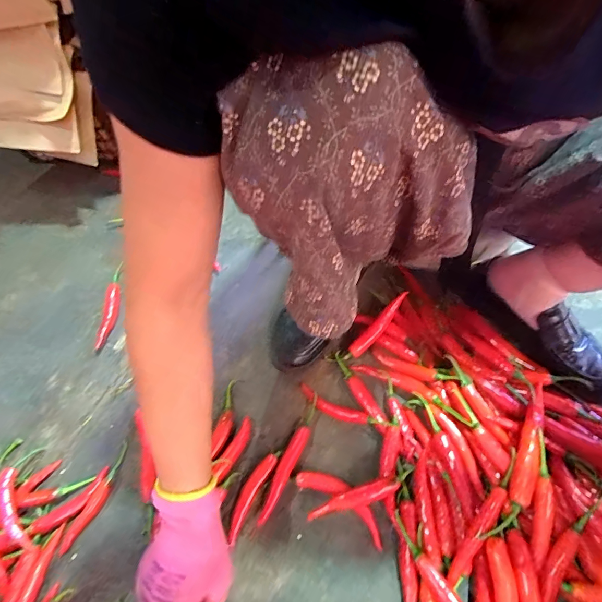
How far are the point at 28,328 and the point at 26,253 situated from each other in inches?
7.22

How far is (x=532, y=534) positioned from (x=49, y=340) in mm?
723

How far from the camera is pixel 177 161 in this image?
23.9cm

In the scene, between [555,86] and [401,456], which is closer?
[555,86]

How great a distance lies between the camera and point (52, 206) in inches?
33.04

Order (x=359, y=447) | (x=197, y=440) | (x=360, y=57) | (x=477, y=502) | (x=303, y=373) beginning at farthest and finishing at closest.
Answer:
(x=303, y=373) → (x=359, y=447) → (x=477, y=502) → (x=197, y=440) → (x=360, y=57)

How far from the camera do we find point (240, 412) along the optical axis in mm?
539

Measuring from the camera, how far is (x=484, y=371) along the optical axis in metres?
0.512

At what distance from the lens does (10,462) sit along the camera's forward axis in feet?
1.722

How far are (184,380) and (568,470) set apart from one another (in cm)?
44.6

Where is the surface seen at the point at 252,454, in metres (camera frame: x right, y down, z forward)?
(-0.065, 0.205, 0.512)

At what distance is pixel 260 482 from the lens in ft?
1.585

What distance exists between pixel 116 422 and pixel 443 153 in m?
0.545

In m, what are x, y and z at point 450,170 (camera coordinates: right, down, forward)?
(0.087, -0.075, 0.221)

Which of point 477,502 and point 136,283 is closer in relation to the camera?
point 136,283

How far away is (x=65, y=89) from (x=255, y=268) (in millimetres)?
410

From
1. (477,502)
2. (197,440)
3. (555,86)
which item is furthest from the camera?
(477,502)

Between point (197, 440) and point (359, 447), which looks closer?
point (197, 440)

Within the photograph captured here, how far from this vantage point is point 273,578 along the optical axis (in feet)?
1.452

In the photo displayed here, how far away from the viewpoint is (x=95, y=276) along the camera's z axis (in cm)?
69.6

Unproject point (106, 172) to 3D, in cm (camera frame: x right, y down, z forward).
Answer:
(-44.2, -29.1, 86.7)

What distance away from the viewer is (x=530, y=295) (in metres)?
0.495

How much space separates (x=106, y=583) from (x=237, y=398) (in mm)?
257
